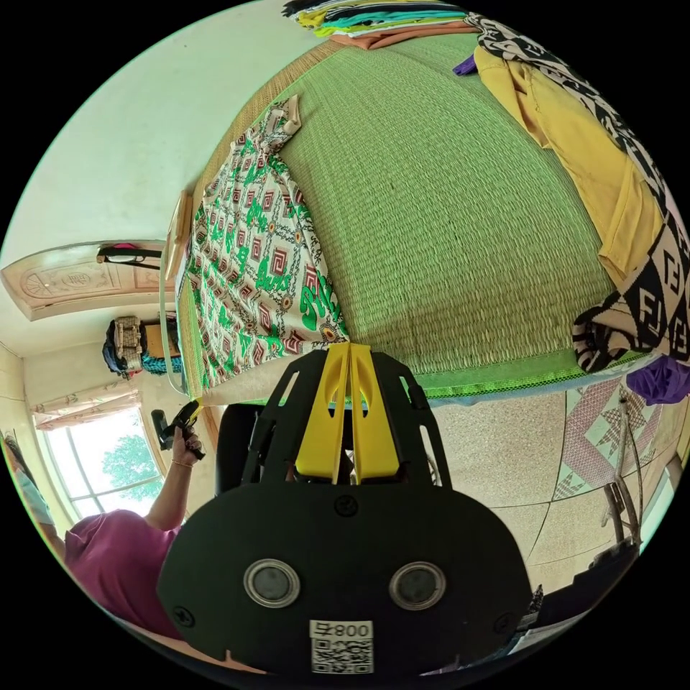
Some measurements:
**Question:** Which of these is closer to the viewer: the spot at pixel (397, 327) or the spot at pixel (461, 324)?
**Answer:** spot at pixel (461, 324)

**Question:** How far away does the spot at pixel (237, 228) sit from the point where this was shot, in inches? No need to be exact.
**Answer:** 14

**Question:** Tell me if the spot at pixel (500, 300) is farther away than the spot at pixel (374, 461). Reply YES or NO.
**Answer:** YES

